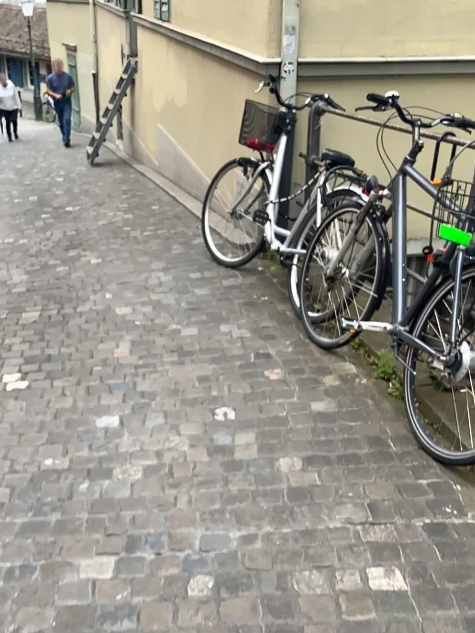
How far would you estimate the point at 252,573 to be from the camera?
7.01 ft

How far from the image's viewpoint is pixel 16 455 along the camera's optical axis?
110 inches

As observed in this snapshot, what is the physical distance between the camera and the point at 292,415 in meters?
3.05

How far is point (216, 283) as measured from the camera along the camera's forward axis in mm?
4713

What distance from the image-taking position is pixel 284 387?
3310 millimetres

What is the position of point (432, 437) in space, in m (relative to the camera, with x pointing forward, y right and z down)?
(2.84, 0.71, 0.44)

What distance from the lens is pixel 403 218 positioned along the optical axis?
316 cm

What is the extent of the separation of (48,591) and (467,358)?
1.63 meters

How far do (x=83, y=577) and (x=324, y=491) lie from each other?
842 millimetres

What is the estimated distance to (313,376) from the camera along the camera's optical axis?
3.41 meters

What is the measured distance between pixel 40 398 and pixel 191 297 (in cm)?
143

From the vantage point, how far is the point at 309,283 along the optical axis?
4.39 m

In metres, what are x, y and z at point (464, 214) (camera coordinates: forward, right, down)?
(2.99, 0.86, -0.38)

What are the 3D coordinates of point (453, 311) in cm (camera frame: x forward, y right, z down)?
(283, 78, -1)

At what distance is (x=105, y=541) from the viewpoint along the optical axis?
229 cm

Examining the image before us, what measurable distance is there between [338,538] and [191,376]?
1306 millimetres
